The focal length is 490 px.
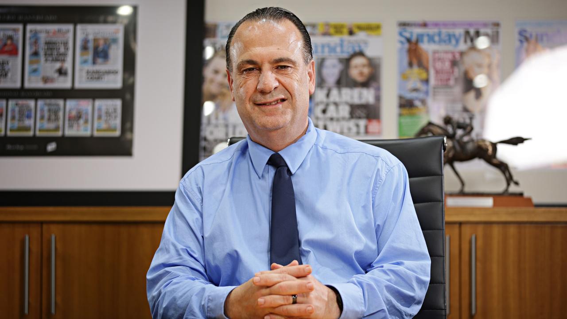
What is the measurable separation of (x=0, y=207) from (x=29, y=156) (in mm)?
369

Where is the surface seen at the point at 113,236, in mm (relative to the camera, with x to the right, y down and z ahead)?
(-797, 362, 2270)

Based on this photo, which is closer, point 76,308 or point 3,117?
point 76,308

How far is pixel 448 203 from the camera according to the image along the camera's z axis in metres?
2.29

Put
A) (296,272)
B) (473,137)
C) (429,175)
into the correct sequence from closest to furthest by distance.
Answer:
(296,272), (429,175), (473,137)

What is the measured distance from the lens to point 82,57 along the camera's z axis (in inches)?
108

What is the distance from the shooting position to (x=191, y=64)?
2721 mm

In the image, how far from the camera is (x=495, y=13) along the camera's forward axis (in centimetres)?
270

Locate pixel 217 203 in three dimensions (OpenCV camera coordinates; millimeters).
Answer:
(-189, 127, 1396)

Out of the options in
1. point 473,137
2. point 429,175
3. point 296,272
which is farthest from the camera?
point 473,137

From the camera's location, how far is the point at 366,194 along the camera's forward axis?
1357 millimetres

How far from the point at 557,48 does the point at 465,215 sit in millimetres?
1207

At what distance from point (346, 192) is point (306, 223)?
0.46 feet

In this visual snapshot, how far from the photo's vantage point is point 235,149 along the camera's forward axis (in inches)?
59.8

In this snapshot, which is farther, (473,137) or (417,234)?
(473,137)

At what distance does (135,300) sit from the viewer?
2.24 metres

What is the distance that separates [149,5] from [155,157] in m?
0.86

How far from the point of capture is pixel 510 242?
2.17 metres

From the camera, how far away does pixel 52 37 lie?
2760 mm

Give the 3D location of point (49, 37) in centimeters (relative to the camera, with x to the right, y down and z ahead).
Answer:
(-133, -69, 276)

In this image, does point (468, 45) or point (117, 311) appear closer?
point (117, 311)

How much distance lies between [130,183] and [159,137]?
1.00 feet

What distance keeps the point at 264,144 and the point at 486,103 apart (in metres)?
1.70
